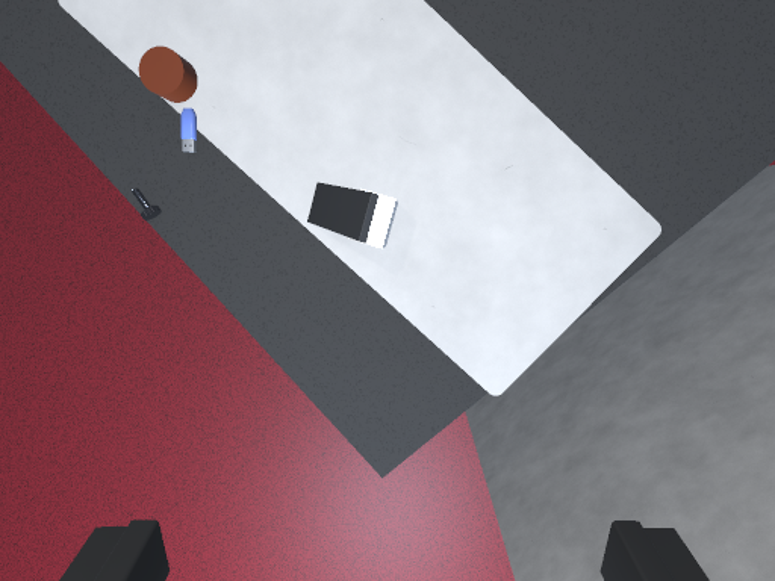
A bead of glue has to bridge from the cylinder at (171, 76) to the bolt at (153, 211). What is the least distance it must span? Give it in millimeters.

92

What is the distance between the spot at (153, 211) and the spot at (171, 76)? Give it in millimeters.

128

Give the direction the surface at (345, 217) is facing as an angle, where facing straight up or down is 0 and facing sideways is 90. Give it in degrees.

54

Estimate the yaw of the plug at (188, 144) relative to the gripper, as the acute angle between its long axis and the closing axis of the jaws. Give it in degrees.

88

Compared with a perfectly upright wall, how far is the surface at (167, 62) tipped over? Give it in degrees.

90

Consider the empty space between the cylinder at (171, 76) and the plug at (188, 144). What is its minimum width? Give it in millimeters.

8

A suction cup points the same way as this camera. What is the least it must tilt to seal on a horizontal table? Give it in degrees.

8

